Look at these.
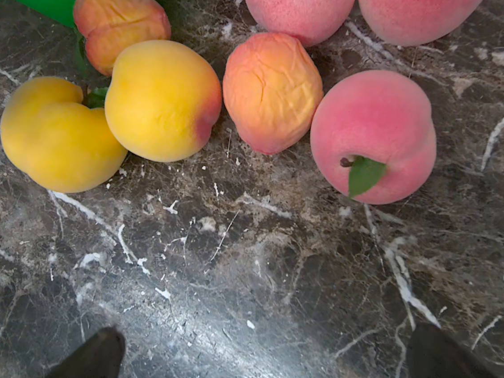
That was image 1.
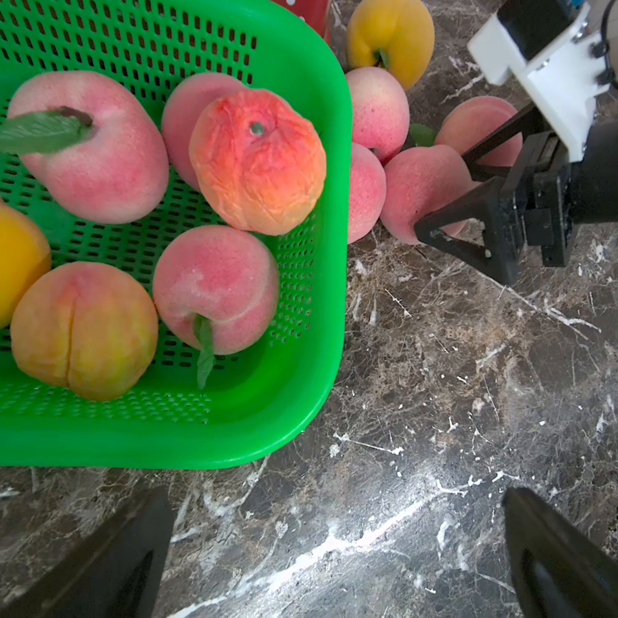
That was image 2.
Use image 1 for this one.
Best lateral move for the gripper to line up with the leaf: right.
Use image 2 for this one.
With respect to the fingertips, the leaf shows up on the left side of the frame.
